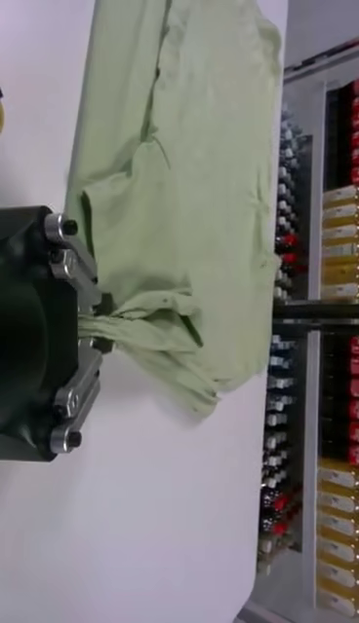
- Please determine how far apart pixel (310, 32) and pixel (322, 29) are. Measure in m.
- Approximately 0.07 m.
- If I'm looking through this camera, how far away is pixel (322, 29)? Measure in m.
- Approximately 2.02 m.
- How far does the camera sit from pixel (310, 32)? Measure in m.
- Approximately 2.07 m.
